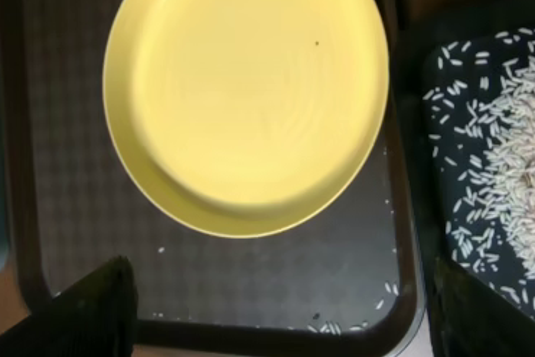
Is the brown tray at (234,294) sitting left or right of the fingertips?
That's left.
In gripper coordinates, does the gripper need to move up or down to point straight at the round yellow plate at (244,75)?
It's down.
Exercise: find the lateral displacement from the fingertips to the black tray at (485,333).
I'd say 30mm to the right.
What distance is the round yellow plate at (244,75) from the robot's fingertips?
206mm, roughly.
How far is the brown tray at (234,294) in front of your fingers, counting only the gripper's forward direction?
About 152mm, forward only.
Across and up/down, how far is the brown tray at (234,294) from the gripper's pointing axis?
Move 28mm to the left and 147mm down.
